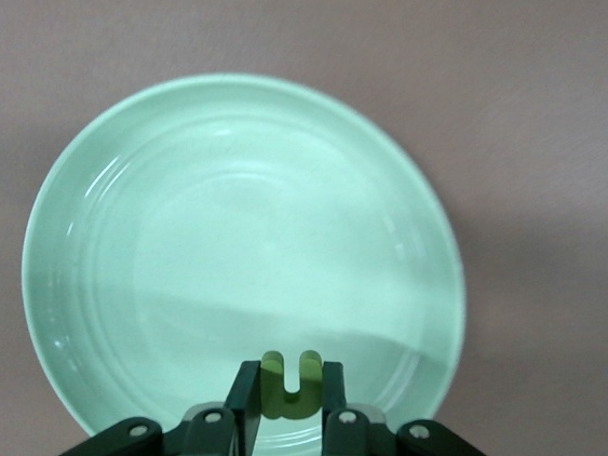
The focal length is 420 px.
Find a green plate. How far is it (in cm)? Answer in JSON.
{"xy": [230, 217], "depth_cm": 20.0}
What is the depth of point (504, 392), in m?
0.209
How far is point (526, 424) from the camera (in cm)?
21.2
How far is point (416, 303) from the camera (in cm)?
19.0
